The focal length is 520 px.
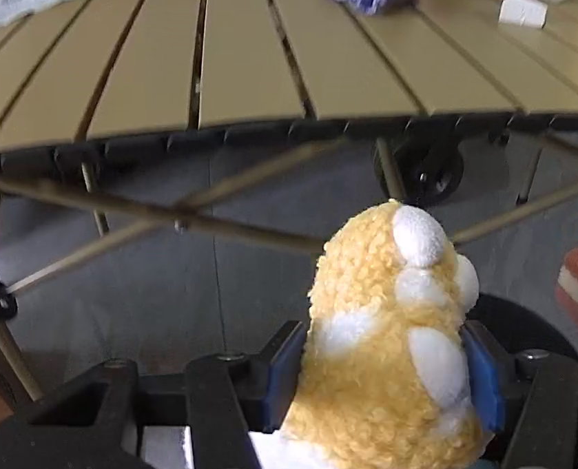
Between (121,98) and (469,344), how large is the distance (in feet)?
0.77

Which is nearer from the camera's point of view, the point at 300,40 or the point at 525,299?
the point at 300,40

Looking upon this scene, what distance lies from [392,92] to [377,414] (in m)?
0.21

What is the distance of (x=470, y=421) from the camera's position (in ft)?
0.37

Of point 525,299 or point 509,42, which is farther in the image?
point 525,299

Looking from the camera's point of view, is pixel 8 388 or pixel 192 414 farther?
pixel 8 388

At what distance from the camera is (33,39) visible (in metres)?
0.37

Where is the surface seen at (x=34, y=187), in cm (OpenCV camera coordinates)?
(-18.5, -3.0, 33.7)

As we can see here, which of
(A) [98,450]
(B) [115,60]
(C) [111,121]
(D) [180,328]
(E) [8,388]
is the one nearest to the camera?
(A) [98,450]

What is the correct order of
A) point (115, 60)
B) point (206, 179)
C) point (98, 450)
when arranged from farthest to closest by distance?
point (206, 179)
point (115, 60)
point (98, 450)

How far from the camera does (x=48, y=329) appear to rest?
775mm

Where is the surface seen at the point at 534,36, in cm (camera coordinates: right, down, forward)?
(19.9, -16.5, 36.9)

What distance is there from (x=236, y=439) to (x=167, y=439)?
0.64 meters

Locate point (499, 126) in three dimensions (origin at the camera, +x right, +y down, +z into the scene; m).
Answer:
(0.115, -0.060, 0.262)

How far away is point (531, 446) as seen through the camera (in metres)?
0.07

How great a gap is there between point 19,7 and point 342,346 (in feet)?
1.71

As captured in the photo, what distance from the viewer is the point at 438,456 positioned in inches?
4.30

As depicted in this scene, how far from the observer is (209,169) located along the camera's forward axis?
110.5 cm

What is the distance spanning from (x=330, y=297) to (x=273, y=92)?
6.60 inches

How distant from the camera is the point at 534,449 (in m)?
0.06

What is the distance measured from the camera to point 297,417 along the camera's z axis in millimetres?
124

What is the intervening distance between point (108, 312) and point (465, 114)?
27.67 inches

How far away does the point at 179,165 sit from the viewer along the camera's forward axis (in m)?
1.12
